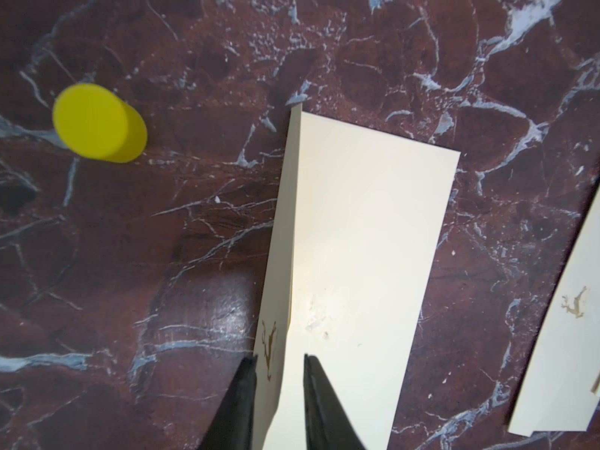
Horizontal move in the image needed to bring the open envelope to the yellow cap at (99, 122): left.
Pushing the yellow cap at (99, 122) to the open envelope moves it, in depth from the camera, farther
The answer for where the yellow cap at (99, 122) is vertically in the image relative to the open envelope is up.
